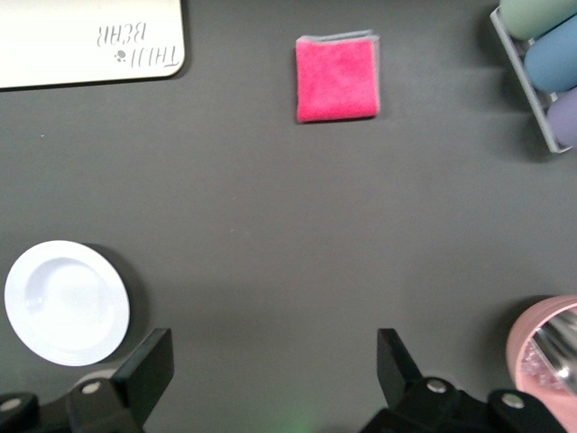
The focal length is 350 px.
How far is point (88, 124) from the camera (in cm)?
56.8
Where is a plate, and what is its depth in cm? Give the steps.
Pixel: (65, 293)
Endpoints: (20, 256), (113, 350)
Span in pixels = sqrt((113 - 20)**2 + (350 - 256)**2) = 132 px
True span ~ 22.1 cm
Distance = focal length * true span / span in pixels = 350 * 22.1 / 132 = 58.6 cm
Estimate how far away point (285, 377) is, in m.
0.60
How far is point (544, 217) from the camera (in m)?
0.52
